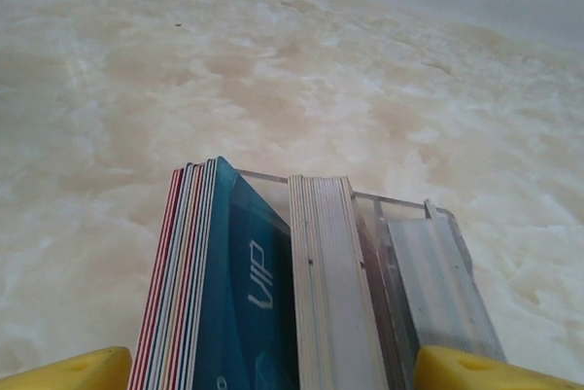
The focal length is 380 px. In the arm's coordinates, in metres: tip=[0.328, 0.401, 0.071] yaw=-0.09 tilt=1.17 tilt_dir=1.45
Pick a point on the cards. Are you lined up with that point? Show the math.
Cards: pixel (253, 353)
Where the gripper would land if lowered vertically: (274, 372)
Gap right in the image ~ -0.005 m
Gap up in the image ~ 0.003 m
Image right, in the arm's axes = (cos(yaw), sin(yaw)) = (cos(-0.09), sin(-0.09)) = (0.996, -0.090)
Image up, in the arm's axes = (-sin(yaw), cos(yaw)) = (0.090, 0.996)
Move = gap right * image right + gap up * image up = -0.005 * (0.996, -0.090) + 0.003 * (0.090, 0.996) = (-0.005, 0.003) m
New position = tip + move = (0.328, 0.401) + (-0.005, 0.003) = (0.323, 0.404) m
Distance to move = sqrt((-0.005)**2 + 0.003**2) = 0.006 m
Lined up (within 0.02 m)? 0.006 < 0.02, so yes
